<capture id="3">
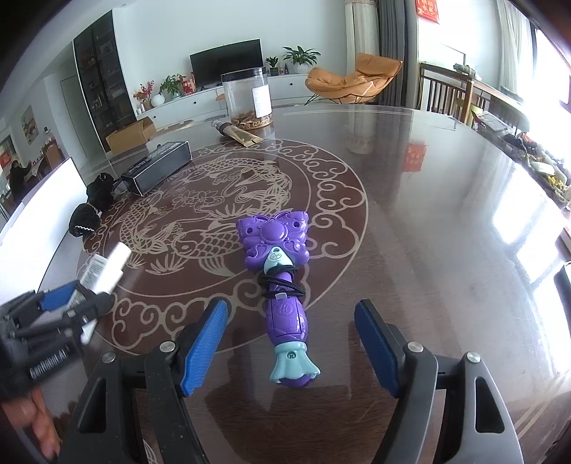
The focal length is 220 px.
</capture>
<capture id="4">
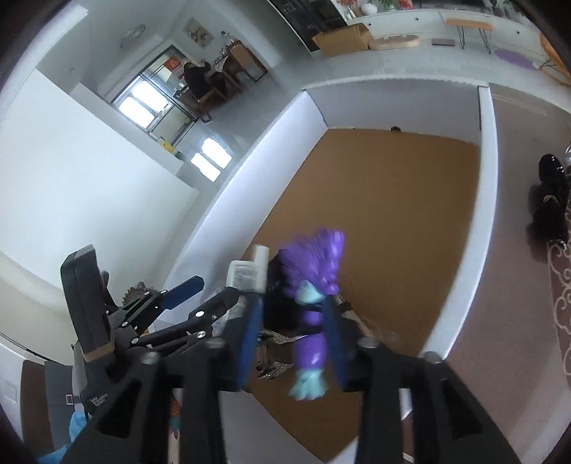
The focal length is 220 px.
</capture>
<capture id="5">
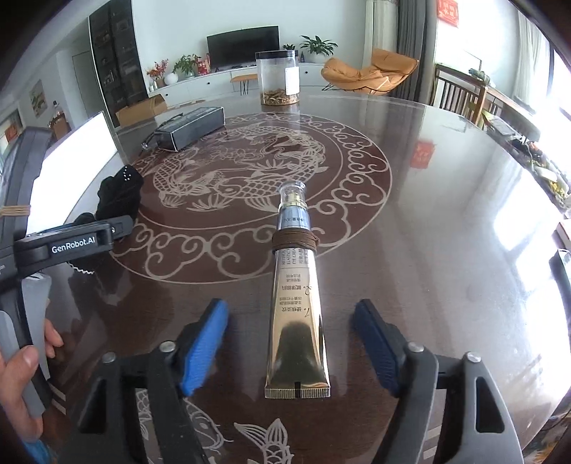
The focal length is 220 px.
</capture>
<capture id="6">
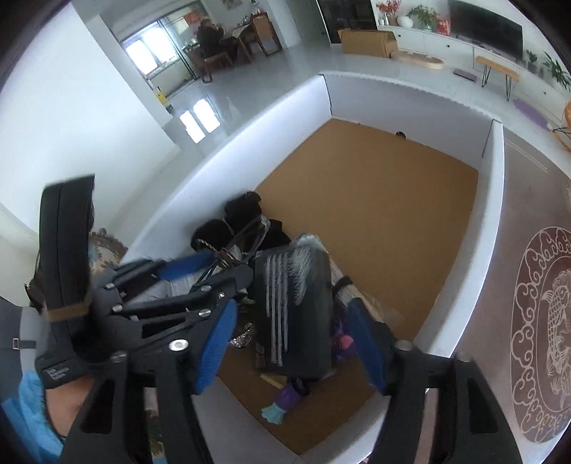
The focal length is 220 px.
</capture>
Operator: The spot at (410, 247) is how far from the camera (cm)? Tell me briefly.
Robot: I'd say 21.6cm.
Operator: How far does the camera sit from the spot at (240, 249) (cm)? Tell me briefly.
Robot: It's about 25.3cm away.
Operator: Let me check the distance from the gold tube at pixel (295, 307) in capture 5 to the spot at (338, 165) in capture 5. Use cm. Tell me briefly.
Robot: Around 17.4cm.
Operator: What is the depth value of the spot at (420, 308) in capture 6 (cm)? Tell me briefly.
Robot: The camera is 18.2cm from the spot at (420, 308) in capture 6.
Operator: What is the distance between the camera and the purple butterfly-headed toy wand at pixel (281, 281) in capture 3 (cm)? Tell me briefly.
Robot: 12.5cm, roughly.
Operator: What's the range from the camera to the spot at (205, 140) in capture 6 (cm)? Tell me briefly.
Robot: It's 172.0cm away.
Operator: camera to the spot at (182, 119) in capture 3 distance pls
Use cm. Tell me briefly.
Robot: Around 222.7cm.
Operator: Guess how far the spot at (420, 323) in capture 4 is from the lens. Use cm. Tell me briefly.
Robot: I'd estimate 17.5cm.
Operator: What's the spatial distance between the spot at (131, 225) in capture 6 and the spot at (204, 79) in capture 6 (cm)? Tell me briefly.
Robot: My estimate is 327.5cm.
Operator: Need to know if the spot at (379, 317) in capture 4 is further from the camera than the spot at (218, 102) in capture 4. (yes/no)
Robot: No
